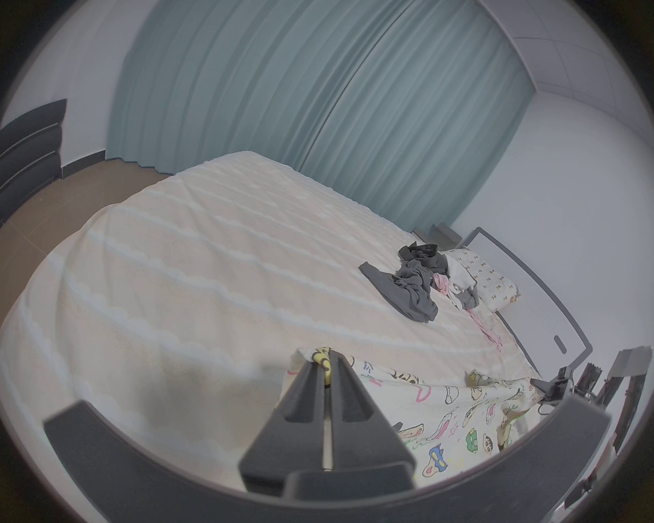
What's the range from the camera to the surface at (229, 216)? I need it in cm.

Roughly 30 centimetres

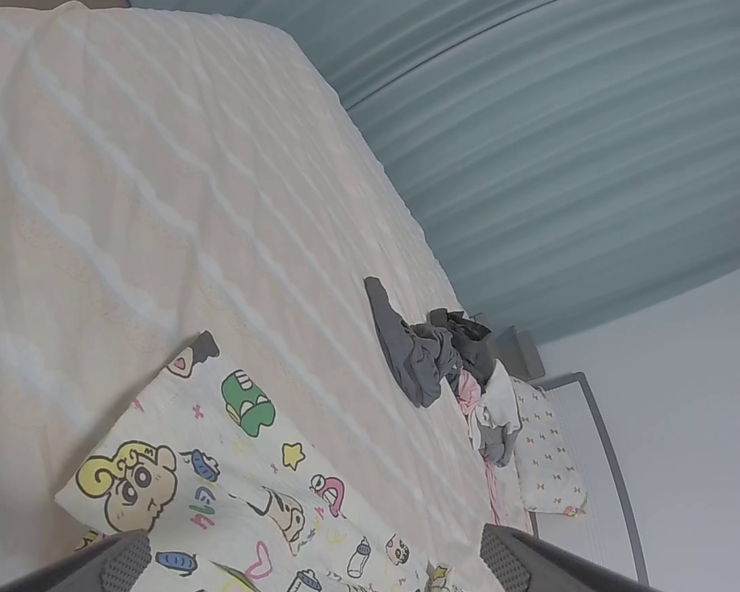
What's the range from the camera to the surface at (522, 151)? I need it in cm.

Roughly 142 centimetres

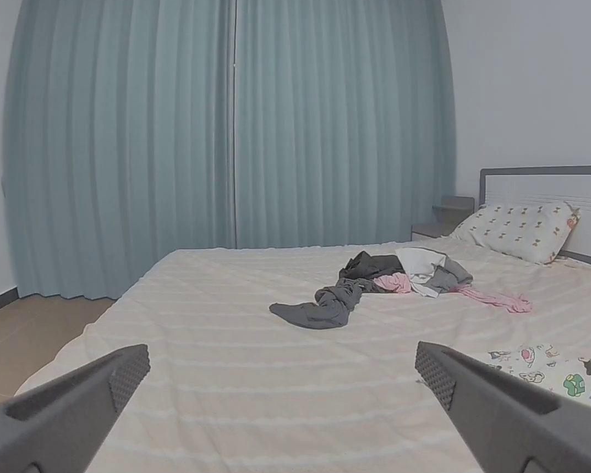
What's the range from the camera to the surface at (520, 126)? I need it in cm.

Roughly 138 centimetres

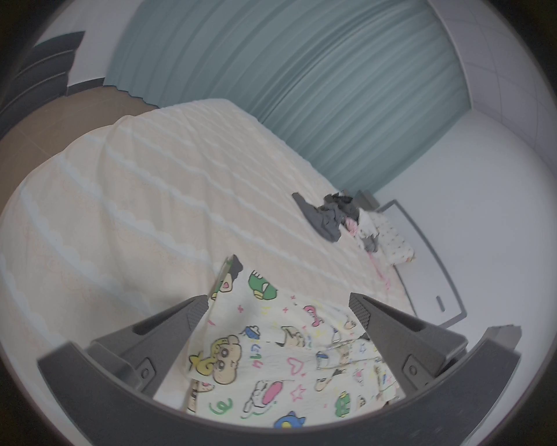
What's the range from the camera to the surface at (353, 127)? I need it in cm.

Roughly 123 centimetres

